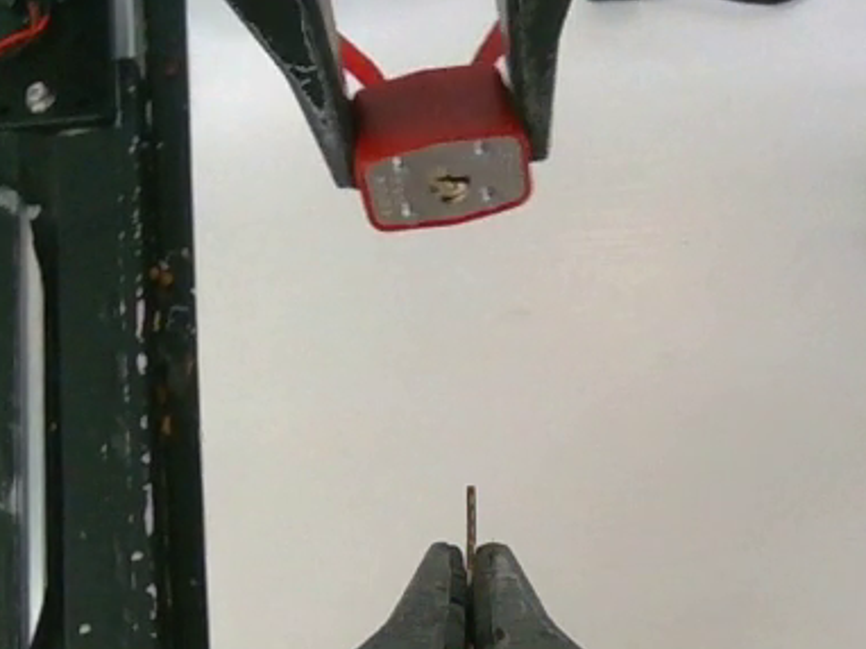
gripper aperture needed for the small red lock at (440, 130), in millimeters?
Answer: 33 mm
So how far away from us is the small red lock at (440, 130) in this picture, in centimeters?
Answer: 18.5 cm
